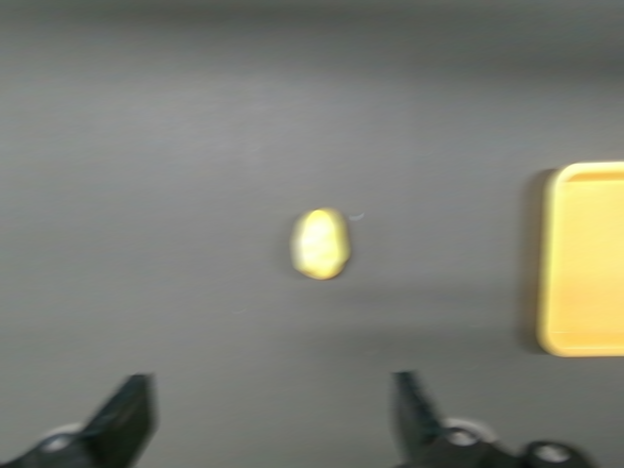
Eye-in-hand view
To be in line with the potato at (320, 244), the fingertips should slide 3 centimeters right.
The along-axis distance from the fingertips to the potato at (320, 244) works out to 38 centimeters.
